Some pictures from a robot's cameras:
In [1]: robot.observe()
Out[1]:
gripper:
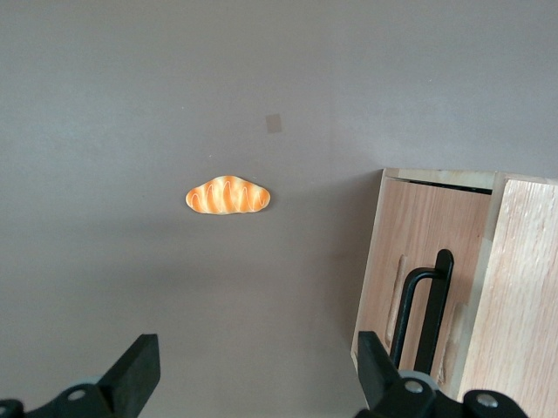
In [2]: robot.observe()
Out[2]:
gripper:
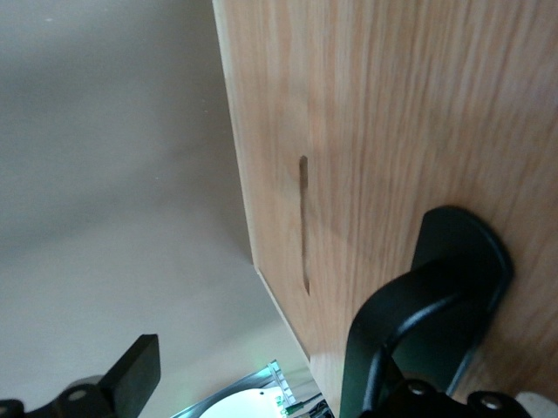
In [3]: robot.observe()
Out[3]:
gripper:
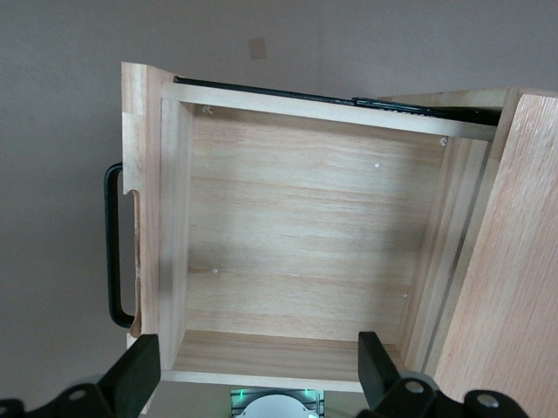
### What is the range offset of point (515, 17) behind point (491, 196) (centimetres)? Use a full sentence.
Point (515, 17) is farther from the camera than point (491, 196) by 26.8 cm.

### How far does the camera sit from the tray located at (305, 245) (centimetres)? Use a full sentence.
The tray located at (305, 245) has a depth from the camera of 38.0 cm.

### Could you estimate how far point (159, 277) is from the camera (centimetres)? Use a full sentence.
The depth of point (159, 277) is 29.6 cm.

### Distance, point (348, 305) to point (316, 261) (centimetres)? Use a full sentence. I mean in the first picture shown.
From point (348, 305) to point (316, 261) it is 9.8 cm.

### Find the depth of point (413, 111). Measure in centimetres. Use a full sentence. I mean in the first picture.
The estimated depth of point (413, 111) from the camera is 55.5 cm.

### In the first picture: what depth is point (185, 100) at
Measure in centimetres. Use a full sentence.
From the lens, point (185, 100) is about 56.0 cm away.

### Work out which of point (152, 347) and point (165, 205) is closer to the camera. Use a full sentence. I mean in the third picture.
Of point (165, 205) and point (152, 347), the one nearer the lens is point (152, 347).

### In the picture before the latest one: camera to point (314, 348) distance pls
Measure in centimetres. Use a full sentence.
Point (314, 348) has a depth from the camera of 29.9 cm.

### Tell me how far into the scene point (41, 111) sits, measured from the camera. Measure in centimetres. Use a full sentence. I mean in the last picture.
The distance from the camera to point (41, 111) is 52.2 cm.

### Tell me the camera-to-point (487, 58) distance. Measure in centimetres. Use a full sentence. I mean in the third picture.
The distance from the camera to point (487, 58) is 53.1 cm.

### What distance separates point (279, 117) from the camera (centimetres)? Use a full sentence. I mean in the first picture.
The depth of point (279, 117) is 56.1 cm.

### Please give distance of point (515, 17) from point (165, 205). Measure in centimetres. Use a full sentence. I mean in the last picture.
From point (515, 17) to point (165, 205) it is 58.9 cm.

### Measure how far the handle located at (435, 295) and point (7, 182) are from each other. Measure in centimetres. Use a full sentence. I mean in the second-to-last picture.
Point (7, 182) lies at a distance from the handle located at (435, 295) of about 32.3 cm.

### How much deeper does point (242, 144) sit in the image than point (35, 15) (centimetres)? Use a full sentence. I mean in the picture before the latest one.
With point (35, 15) set to zero depth, point (242, 144) sits at 8.7 cm.

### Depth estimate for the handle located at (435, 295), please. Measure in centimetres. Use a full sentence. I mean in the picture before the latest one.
The range from the camera to the handle located at (435, 295) is 10.6 cm.

